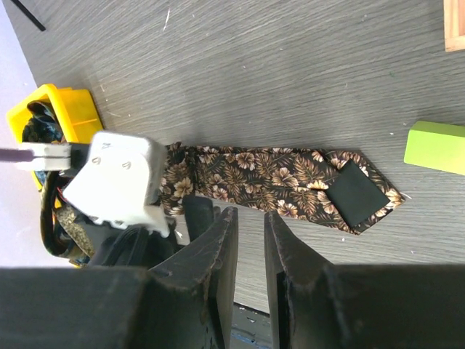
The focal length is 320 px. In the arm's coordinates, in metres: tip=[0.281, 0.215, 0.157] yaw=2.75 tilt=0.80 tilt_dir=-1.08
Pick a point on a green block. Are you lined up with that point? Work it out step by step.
Green block: pixel (449, 148)
Going straight down, the gripper lands at: (362, 146)
Error right in the image ~ 0.064 m
Error up in the image ~ 0.016 m
Image right, in the arm's axes = (cos(yaw), sin(yaw)) = (cos(2.75), sin(2.75)) = (-0.924, 0.382)
Image up, in the arm's axes = (-sin(yaw), cos(yaw)) = (-0.382, -0.924)
Move = error right * image right + error up * image up = 0.064 * (-0.924, 0.382) + 0.016 * (-0.382, -0.924) = (-0.065, 0.010) m
Goal = tip + move = (0.281, 0.215) + (-0.065, 0.010) = (0.216, 0.225) m
Length of the move = sqrt((-0.065)**2 + 0.010**2) = 0.066 m
Lined up (within 0.02 m)? 0.066 >= 0.02, so no
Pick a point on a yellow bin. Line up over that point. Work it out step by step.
Yellow bin: pixel (79, 121)
Going straight down, the gripper lands at: (362, 146)
Error right in the image ~ -0.406 m
Error up in the image ~ -0.029 m, after correcting for the viewing angle (in raw pixels, the point is above the landing spot)
Image right, in the arm's axes = (cos(yaw), sin(yaw)) = (cos(2.75), sin(2.75)) = (-0.924, 0.382)
Image up, in the arm's axes = (-sin(yaw), cos(yaw)) = (-0.382, -0.924)
Move = error right * image right + error up * image up = -0.406 * (-0.924, 0.382) + (-0.029) * (-0.382, -0.924) = (0.386, -0.128) m
Goal = tip + move = (0.281, 0.215) + (0.386, -0.128) = (0.667, 0.087) m
Length of the move = sqrt(0.386**2 + (-0.128)**2) = 0.407 m
Lined up already (within 0.02 m)? 0.407 >= 0.02, so no
